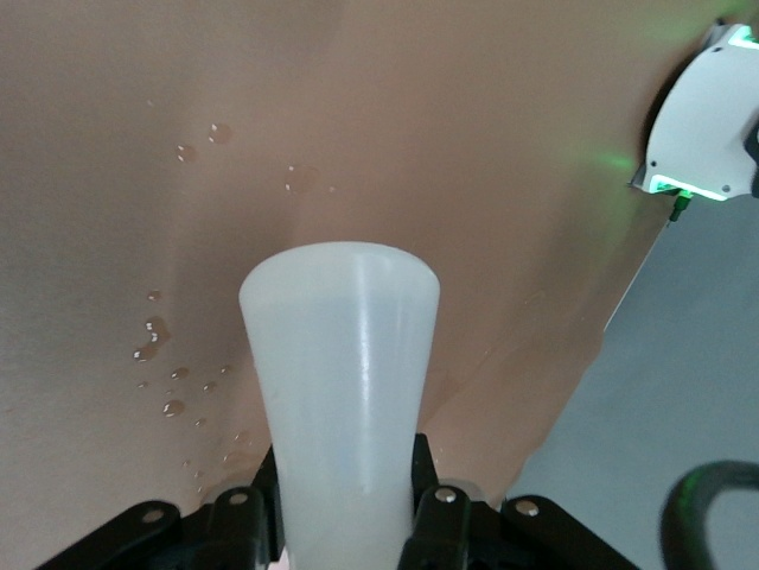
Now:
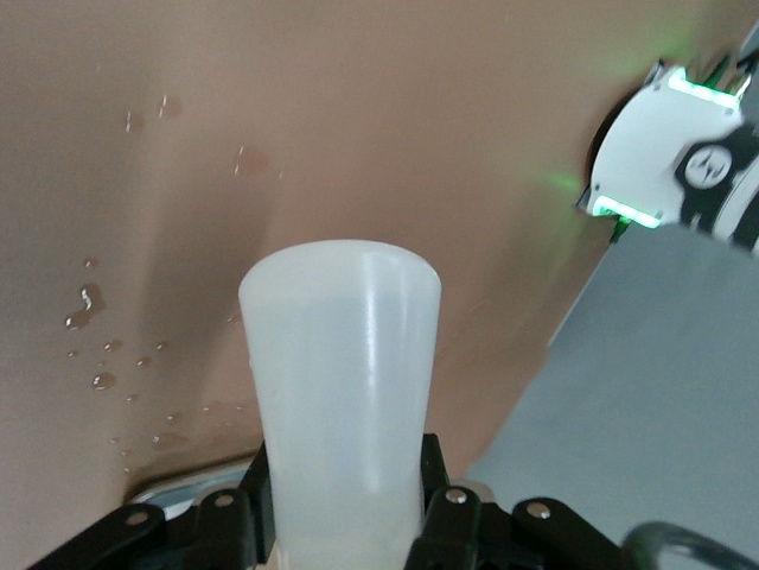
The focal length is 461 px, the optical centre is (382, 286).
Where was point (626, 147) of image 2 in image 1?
[683, 118]
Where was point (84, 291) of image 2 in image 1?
[149, 324]
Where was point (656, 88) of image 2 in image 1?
[717, 50]
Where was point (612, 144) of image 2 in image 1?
[669, 117]
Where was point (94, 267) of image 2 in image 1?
[157, 300]
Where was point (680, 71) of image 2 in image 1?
[743, 29]
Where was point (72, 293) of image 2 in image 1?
[139, 327]
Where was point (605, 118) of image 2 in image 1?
[659, 88]
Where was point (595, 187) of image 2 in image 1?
[651, 163]
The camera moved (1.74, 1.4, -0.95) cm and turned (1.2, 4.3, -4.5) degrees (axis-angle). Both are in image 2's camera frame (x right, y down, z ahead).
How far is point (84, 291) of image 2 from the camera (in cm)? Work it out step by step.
Match in image 1: (149, 324)
Lens distortion: small
Corrected for the turn = (149, 324) rotated by (-1.2, -4.3, 4.5) degrees = (101, 315)
Parallax in y = 315 - 291 = 24 px
Pixels from centre = 315 - 286 = 29 px
Depth = (focal length × move down - pixels from centre × move ahead) / parallax = (461 × 1.4 - 29 × (-0.95)) / 24 = (645.4 - (-27.55)) / 24 = 672.95 / 24 = 28.0 cm
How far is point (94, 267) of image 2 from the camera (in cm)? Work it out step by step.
Match in image 1: (157, 300)
Lens distortion: small
Corrected for the turn = (157, 300) rotated by (-1.2, -4.3, 4.5) degrees = (112, 291)
Parallax in y = 291 - 267 = 24 px
Pixels from centre = 291 - 286 = 5 px
Depth = (focal length × move down - pixels from centre × move ahead) / parallax = (461 × 1.4 - 5 × (-0.95)) / 24 = (645.4 - (-4.75)) / 24 = 650.15 / 24 = 27.1 cm
